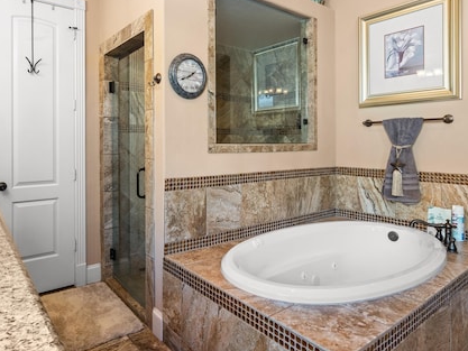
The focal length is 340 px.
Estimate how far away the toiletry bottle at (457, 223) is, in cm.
227.0
